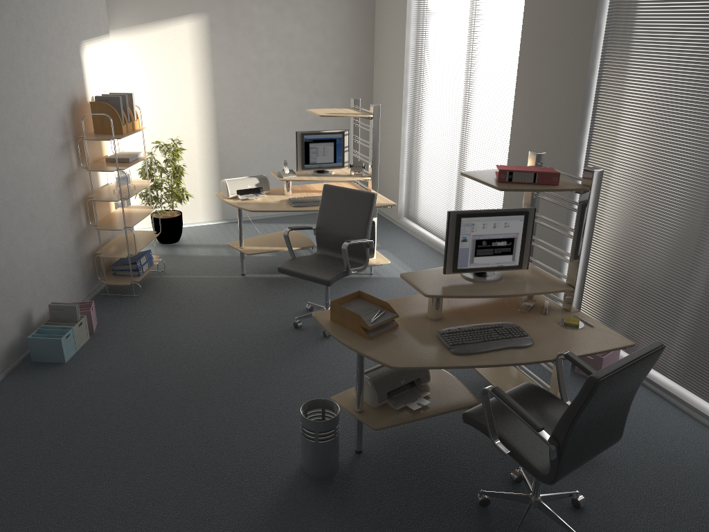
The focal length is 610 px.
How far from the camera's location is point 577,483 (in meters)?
3.28

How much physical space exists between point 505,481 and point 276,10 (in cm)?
556

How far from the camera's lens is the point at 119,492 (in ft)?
10.4

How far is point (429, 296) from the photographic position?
133 inches

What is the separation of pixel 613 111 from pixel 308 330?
8.98 feet

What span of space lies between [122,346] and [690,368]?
12.9 feet

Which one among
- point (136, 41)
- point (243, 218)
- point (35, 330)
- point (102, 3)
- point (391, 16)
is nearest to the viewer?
point (35, 330)

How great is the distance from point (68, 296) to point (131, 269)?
61 centimetres

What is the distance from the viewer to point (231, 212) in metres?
7.40

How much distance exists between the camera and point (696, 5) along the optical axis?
3566mm

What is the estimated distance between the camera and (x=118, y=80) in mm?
6423

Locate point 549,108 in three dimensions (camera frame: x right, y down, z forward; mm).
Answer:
(1499, -1212, 4724)

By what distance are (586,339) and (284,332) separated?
2376 mm

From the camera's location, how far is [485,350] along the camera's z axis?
3.10m

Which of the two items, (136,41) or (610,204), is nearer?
(610,204)

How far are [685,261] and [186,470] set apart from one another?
10.7 ft

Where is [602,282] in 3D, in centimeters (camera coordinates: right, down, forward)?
(184, 13, 455)

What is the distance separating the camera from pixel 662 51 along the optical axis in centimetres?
383

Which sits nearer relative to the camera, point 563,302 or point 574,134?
point 563,302

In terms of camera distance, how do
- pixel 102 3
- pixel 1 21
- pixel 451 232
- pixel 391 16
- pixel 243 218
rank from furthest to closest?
pixel 243 218 → pixel 391 16 → pixel 102 3 → pixel 1 21 → pixel 451 232

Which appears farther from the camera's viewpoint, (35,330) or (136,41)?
(136,41)

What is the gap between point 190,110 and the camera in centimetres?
681

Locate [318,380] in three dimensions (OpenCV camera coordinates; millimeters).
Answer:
(-243, 781, 4183)
